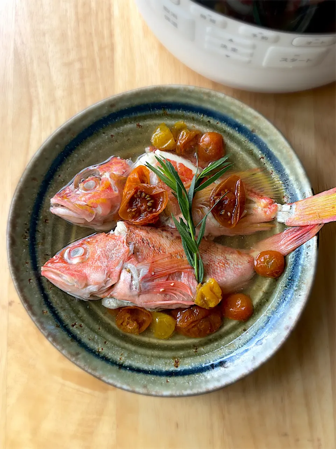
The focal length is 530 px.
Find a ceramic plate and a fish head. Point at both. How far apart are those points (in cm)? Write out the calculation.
Ceramic plate: pixel (90, 317), depth ≈ 43.1 cm
Fish head: pixel (88, 265), depth ≈ 41.4 cm
Difference across the image ≈ 4.4 cm
Depth difference = 43.1 − 41.4 = 1.7 cm
Total distance = √(difference across the image² + depth difference²) = √(4.4² + 1.7²) = 4.7 cm
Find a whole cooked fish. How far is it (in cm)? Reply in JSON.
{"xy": [155, 266], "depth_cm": 41.6}
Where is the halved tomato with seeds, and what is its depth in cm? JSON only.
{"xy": [228, 201], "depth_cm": 42.4}
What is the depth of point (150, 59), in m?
0.467
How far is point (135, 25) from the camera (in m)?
0.468
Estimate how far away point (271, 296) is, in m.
0.428
